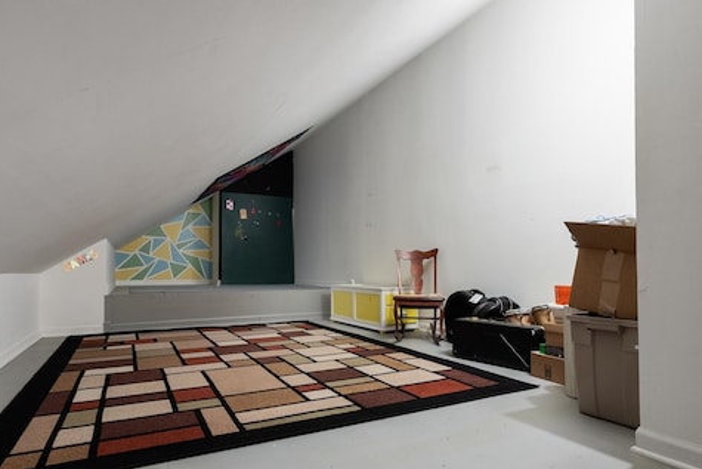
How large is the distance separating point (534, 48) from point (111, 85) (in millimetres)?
3366

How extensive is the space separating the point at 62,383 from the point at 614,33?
13.5 feet

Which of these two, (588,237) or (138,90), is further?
(588,237)

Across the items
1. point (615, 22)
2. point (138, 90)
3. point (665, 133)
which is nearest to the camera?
point (138, 90)

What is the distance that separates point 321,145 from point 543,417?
567 centimetres

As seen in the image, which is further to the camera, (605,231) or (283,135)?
(283,135)

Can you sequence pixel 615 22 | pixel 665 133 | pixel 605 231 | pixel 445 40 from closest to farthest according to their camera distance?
pixel 665 133
pixel 605 231
pixel 615 22
pixel 445 40

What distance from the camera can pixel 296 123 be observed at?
4146mm

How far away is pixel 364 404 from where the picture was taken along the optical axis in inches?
78.7

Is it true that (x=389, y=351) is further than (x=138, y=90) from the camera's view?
Yes

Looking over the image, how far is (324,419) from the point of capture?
5.92 ft

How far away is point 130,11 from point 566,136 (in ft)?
10.1

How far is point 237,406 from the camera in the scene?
1971 millimetres

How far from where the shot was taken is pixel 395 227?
4.99 meters

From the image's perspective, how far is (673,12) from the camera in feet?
5.23

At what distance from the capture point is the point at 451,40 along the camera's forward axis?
4301 millimetres

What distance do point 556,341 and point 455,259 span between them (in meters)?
1.59

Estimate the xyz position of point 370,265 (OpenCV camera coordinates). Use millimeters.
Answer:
(243, 416, 5454)

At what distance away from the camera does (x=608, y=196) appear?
288 cm

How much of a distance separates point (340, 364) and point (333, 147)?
431cm

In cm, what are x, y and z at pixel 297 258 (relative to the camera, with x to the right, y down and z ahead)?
(-99, 46, 773)

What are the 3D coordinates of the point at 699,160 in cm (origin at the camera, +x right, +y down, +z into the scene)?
(119, -25, 148)

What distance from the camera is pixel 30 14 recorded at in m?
0.71
